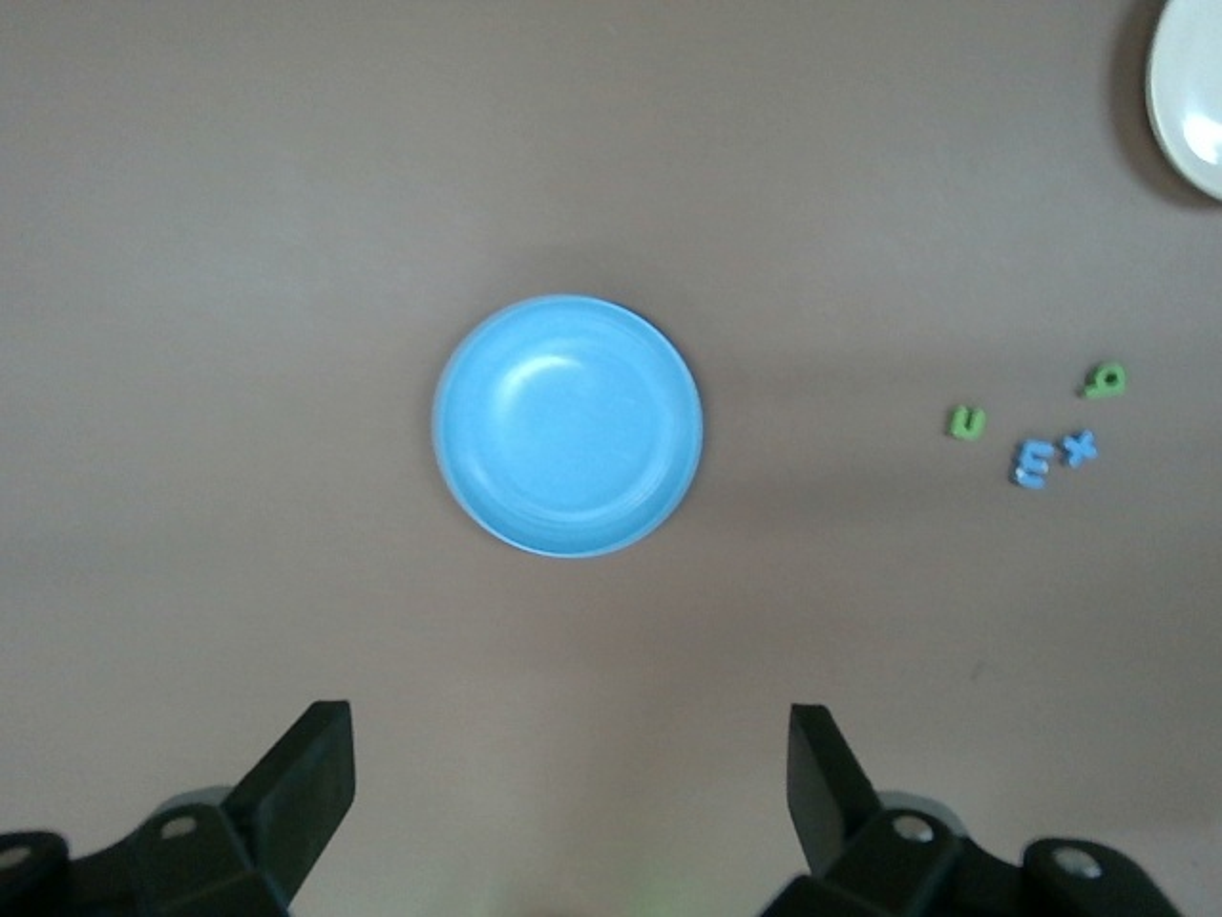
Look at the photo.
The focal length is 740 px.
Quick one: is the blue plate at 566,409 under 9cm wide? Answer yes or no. No
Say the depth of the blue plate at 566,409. Roughly 57.9cm
